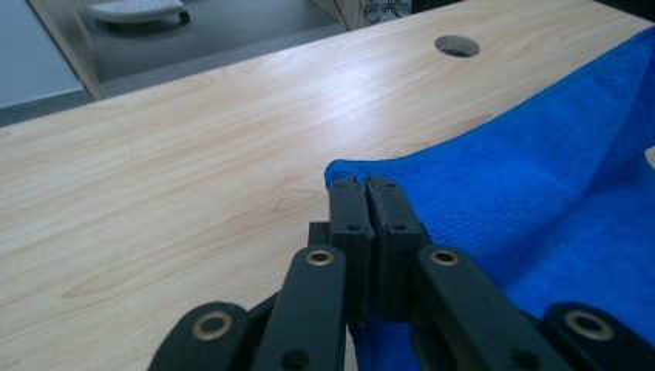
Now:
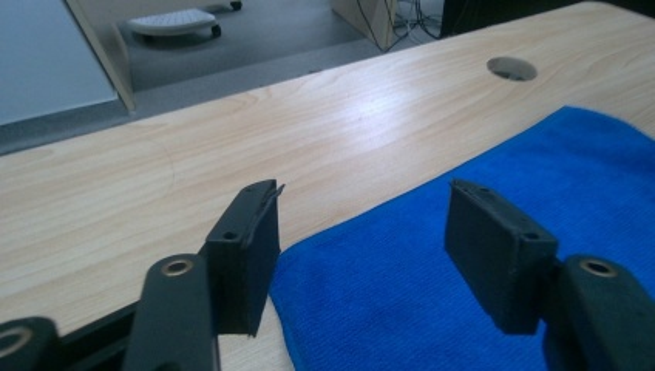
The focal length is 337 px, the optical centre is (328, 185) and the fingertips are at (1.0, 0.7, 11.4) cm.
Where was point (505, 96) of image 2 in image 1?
[449, 71]
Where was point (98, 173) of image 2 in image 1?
[57, 152]
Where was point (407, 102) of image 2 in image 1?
[357, 79]
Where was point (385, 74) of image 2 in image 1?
[339, 53]
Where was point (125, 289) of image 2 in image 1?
[87, 255]
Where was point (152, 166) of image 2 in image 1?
[110, 143]
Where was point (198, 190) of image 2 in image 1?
[156, 164]
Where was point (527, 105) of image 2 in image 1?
[468, 79]
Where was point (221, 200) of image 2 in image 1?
[179, 172]
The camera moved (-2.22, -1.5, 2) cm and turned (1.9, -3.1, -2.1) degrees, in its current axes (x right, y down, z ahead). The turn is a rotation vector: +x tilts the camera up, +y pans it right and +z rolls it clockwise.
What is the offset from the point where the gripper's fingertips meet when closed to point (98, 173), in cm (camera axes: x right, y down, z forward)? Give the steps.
In image 1: (57, 152)
Lens distortion: small
With the camera's turn undone = (57, 152) rotated by (-1.9, 3.1, 2.1) degrees = (88, 155)
Disparity in y = 155 − 173 = -18 px
Pixels from centre = 155 − 185 = -30 px
Depth = (focal length × move down − pixels from centre × move ahead) ÷ disparity = (337 × (-1.5) − (-30) × 2) ÷ (-18) = (-505.5 − (-60)) ÷ (-18) = -445.5 ÷ (-18) = 24.8 cm
Right of the camera ≈ -17.1 cm
Down from the camera ≈ -0.9 cm
From the fingertips = (right, down, depth) − fingertips = (-17.1, -0.9, 24.8) − (1.0, 0.7, 11.4) = (-18.1, -1.6, 13.4) cm
Would closing now pinch that exact spot? no
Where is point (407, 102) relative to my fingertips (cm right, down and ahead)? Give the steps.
In image 1: (357, 79)
Lens distortion: small
With the camera's turn undone = (357, 79) rotated by (-1.9, 3.1, 2.1) degrees = (379, 92)
Disparity in x = 379 − 407 = -28 px
Pixels from centre = 379 − 328 = 51 px
Depth = (focal length × move right − pixels from centre × move ahead) ÷ disparity = (337 × (-2.22) − 51 × 2) ÷ (-28) = (-748.14 − 102) ÷ (-28) = -850.14 ÷ (-28) = 30.4 cm
Right of the camera = (x − centre x) × depth ÷ focal length = (407 − 328) × 30.4 ÷ 337 = 7.1 cm
Down from the camera = (y − centre y) × depth ÷ focal length = (102 − 185) × 30.4 ÷ 337 = -7.5 cm
From the fingertips = (right, down, depth) − fingertips = (7.1, -7.5, 30.4) − (1.0, 0.7, 11.4) = (6.1, -8.2, 19.0) cm
Would closing now pinch that exact spot? no
